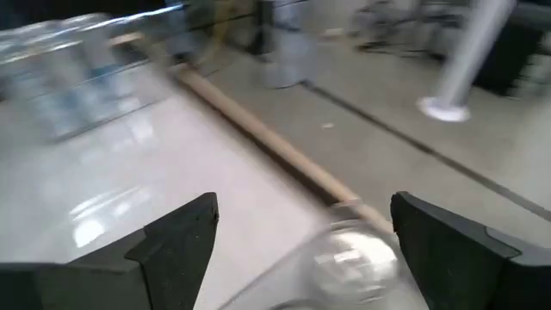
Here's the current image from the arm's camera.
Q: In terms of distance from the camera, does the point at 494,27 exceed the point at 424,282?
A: Yes.
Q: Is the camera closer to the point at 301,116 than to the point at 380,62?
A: Yes.
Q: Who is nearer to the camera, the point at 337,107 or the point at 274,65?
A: The point at 337,107.
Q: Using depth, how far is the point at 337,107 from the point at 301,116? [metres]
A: 0.30 m.
